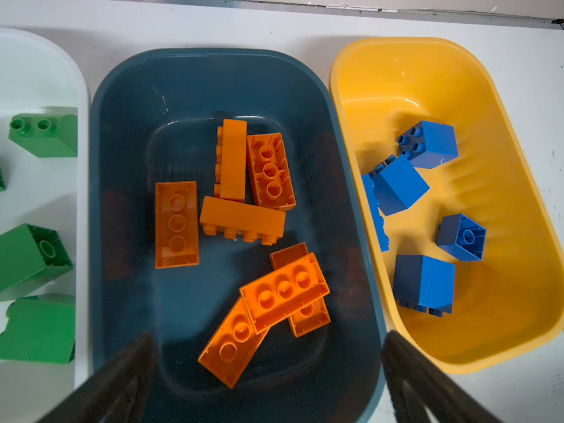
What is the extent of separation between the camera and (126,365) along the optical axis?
75 mm

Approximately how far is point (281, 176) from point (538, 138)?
0.358 m

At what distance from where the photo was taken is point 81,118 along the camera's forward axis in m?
0.135

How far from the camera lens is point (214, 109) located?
0.210 metres

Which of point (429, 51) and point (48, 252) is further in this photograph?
point (429, 51)

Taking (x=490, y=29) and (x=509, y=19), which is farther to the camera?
(x=509, y=19)

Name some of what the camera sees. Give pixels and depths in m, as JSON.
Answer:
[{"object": "teal tub", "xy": [186, 84], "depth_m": 0.180}, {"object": "white tub", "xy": [2, 73], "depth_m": 0.153}, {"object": "yellow tub", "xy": [515, 293], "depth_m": 0.224}]

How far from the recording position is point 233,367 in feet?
0.575

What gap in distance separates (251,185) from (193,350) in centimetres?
13.3

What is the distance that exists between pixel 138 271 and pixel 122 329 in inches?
1.62

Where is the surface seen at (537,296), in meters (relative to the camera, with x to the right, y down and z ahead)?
(0.208, 0.064, 0.210)

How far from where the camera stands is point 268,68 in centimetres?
18.4

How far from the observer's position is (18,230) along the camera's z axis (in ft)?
0.466

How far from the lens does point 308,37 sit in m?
0.274

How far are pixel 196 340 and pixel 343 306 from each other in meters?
0.117

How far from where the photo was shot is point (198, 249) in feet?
0.642

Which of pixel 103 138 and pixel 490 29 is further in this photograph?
pixel 490 29

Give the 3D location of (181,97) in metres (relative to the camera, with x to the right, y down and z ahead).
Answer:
(-0.084, -0.088, 0.189)
